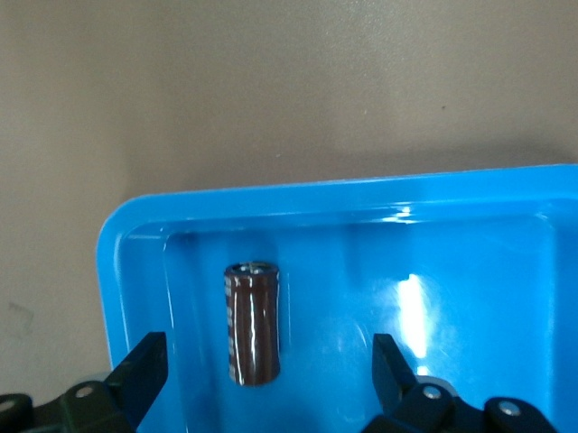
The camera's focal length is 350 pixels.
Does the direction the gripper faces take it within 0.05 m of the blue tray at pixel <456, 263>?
no
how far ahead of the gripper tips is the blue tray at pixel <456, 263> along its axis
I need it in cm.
about 2.6 cm
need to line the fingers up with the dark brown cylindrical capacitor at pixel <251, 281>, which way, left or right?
left
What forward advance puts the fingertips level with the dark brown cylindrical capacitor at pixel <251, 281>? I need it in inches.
about 0.7 in
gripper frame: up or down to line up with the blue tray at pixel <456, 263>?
up
